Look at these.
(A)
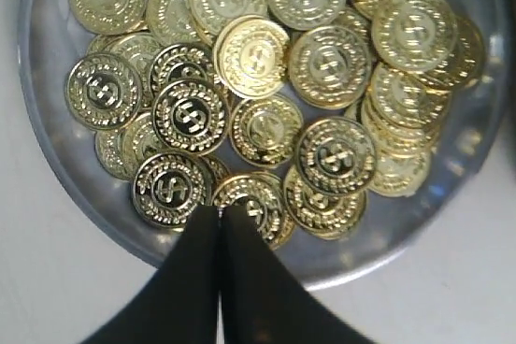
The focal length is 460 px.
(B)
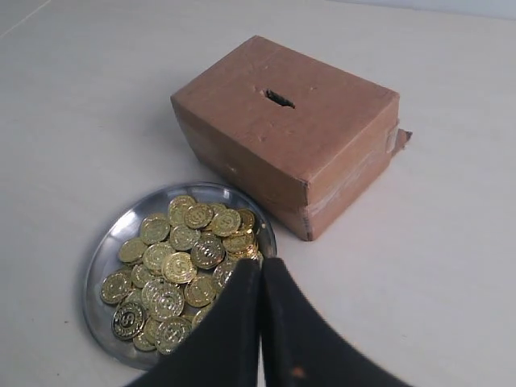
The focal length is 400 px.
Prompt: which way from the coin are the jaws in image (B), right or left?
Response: Right.

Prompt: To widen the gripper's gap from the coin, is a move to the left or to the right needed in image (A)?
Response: Right.

